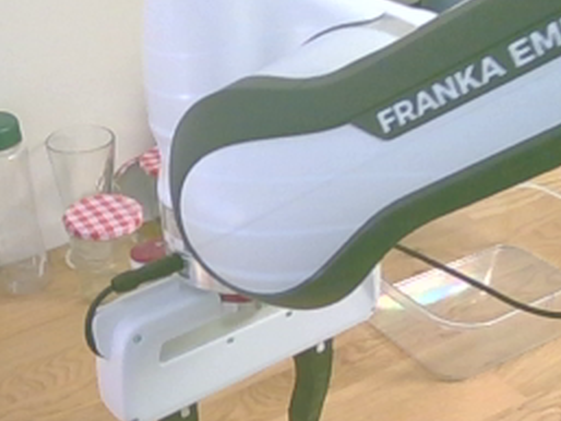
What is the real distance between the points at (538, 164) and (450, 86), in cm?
3.9
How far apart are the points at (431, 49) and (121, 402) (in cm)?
28.3
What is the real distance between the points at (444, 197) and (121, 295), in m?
0.221
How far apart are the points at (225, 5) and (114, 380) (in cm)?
21.4
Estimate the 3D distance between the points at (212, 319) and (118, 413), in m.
0.079
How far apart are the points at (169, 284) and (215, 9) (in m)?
0.158
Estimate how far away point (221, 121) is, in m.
0.339
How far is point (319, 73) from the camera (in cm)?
34.8
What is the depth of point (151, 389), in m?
0.511
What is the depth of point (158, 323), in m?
0.492
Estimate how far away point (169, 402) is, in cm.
52.3
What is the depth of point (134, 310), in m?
0.494
